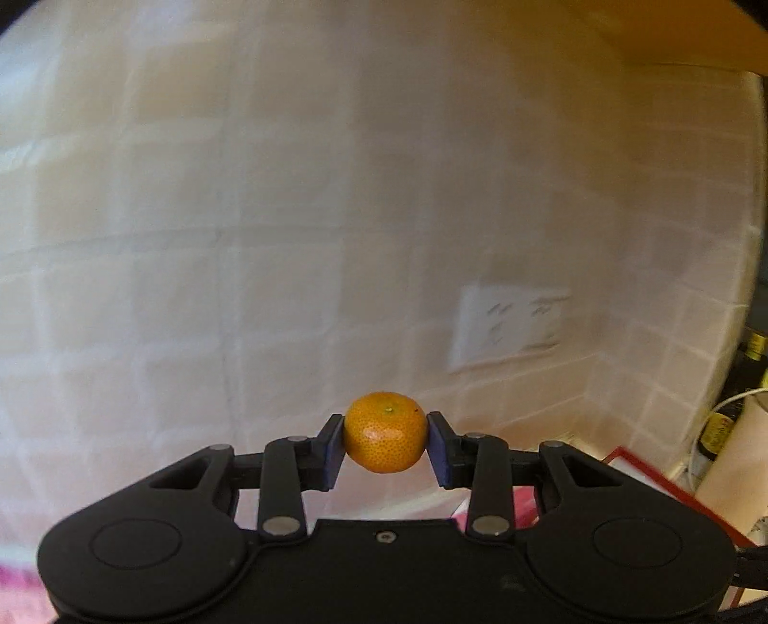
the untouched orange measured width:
3 centimetres
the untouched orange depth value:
13 centimetres
